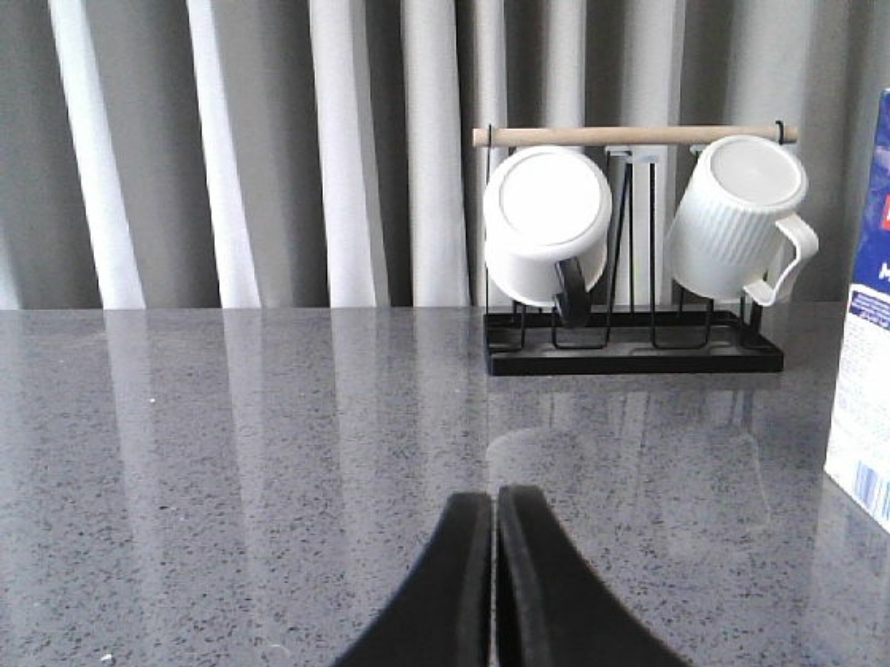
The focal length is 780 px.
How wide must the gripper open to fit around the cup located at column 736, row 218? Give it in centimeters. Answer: Around 9.6 cm across.
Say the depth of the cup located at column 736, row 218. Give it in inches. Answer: Looks like 20.6 in.
